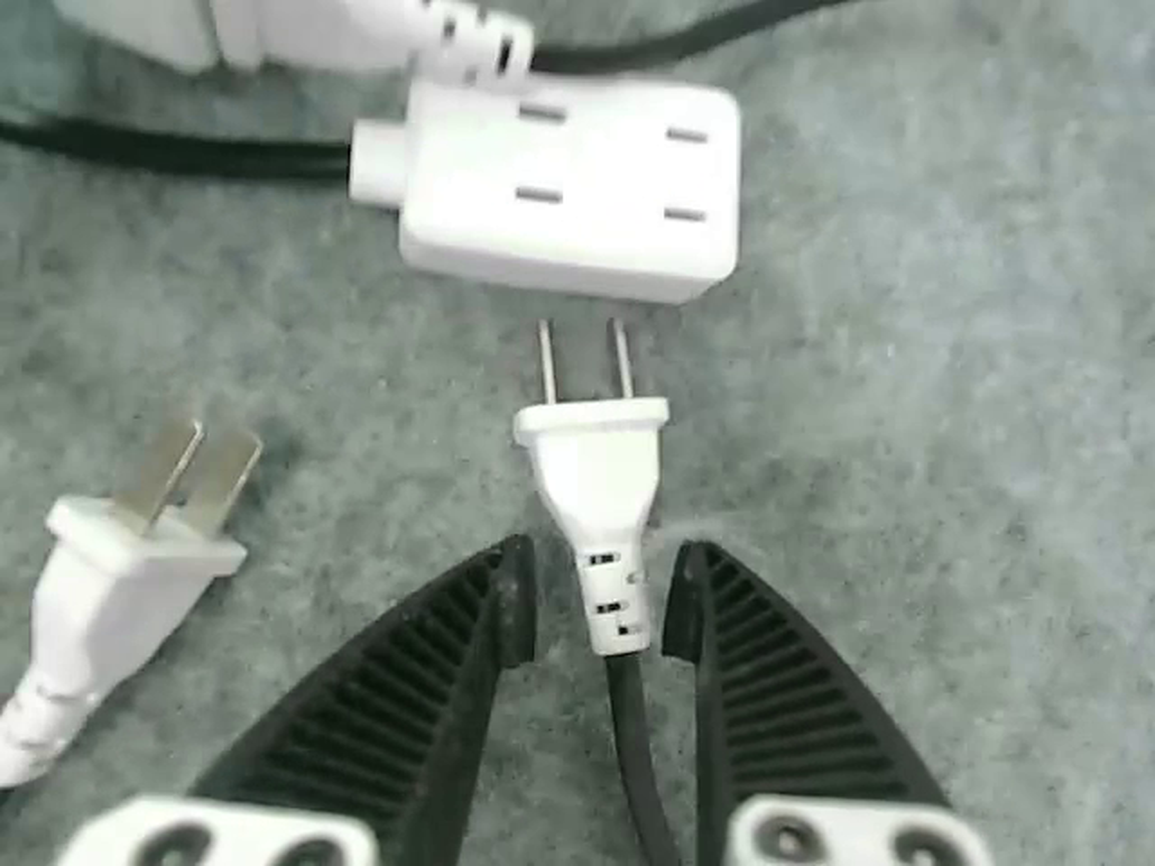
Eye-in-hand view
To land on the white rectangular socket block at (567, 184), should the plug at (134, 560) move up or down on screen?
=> up
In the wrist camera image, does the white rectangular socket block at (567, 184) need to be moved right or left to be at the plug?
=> left
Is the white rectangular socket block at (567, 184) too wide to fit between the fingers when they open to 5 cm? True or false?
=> false
